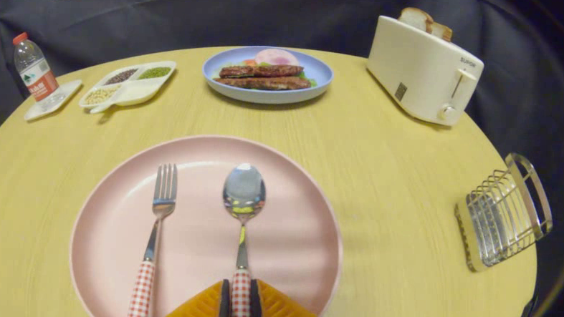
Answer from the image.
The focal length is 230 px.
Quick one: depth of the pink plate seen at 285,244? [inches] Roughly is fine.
Looks like 6 in.

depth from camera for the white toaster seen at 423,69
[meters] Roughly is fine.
Looks like 0.26 m.

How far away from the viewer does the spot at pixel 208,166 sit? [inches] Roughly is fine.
Looks like 8 in.

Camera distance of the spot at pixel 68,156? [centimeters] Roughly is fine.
Maybe 20 cm.

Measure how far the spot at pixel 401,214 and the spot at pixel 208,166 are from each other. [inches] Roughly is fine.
Approximately 8 in.

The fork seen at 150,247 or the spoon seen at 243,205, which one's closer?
The fork is the nearer one.

